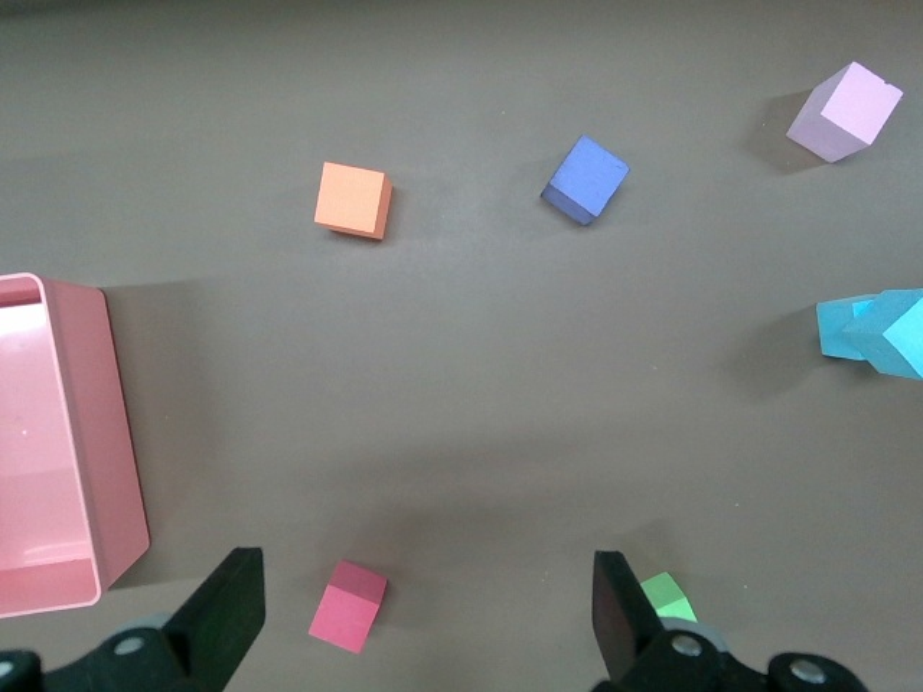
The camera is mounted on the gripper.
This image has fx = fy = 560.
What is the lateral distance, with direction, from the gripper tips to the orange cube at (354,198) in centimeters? The off-center distance of the orange cube at (354,198) from the gripper centerline is 10.0cm to the left.
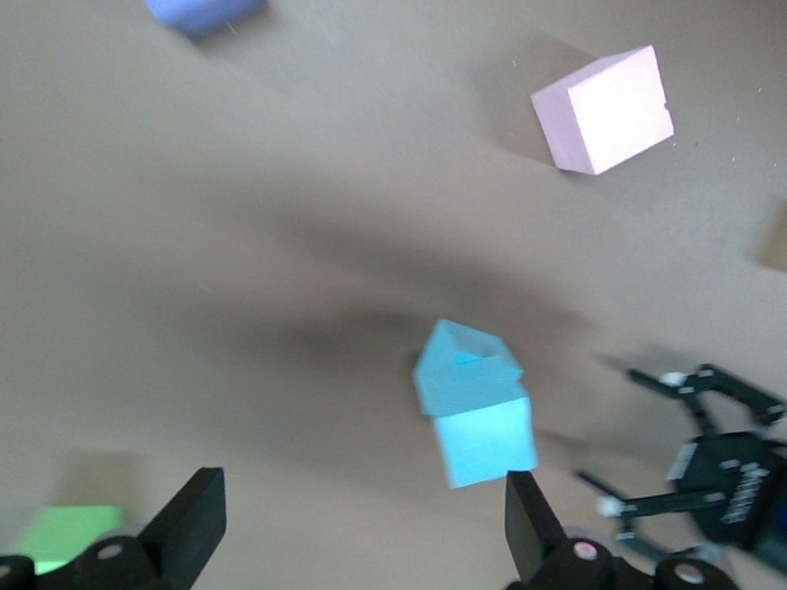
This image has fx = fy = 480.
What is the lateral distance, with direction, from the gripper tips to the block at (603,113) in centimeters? The off-center distance of the block at (603,113) from the gripper centerline is 14.5cm to the right.
